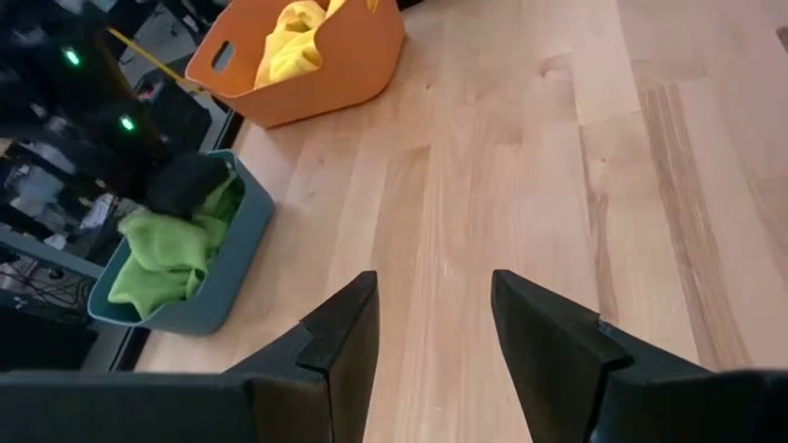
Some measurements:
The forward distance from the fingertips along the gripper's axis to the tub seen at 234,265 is 29.5 centimetres.
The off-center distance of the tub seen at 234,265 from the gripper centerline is 18.8 centimetres to the left.
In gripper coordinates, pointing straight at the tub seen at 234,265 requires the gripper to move down.
